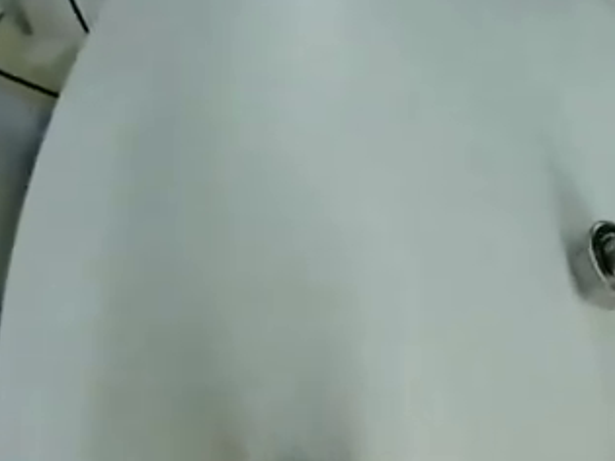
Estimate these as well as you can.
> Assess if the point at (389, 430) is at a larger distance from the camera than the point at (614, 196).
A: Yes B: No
B: No
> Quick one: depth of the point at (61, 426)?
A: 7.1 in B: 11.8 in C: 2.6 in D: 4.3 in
D: 4.3 in
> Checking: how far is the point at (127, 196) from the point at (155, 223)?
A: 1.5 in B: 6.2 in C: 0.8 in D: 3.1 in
C: 0.8 in
